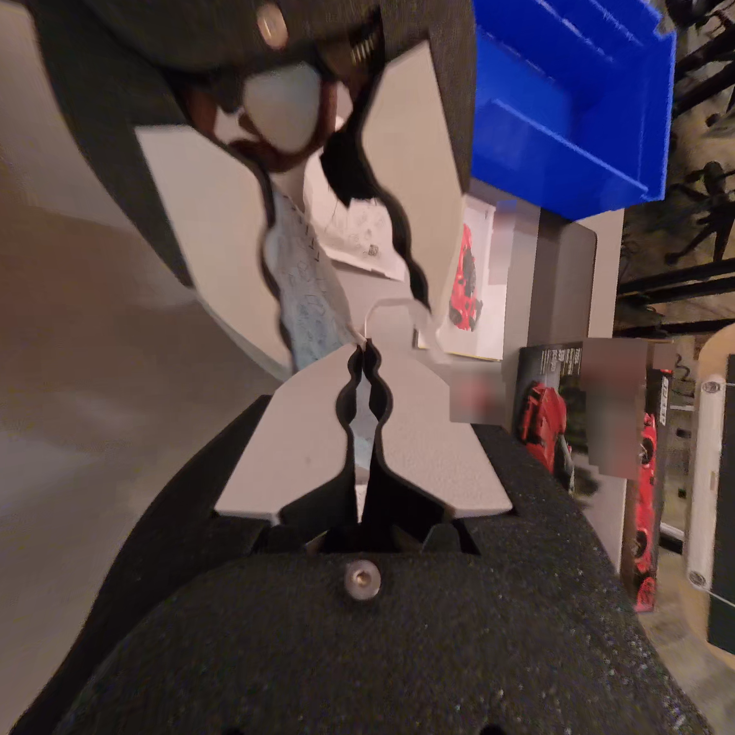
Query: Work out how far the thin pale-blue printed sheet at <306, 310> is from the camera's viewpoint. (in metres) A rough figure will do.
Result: 0.15 metres
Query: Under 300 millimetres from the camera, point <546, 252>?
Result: Nope
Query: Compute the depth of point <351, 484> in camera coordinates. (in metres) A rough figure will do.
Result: 0.08 metres
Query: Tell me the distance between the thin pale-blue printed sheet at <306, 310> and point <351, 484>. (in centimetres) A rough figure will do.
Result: 9 centimetres
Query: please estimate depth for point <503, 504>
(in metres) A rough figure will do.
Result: 0.06 metres
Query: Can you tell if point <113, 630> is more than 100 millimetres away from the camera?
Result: Nope
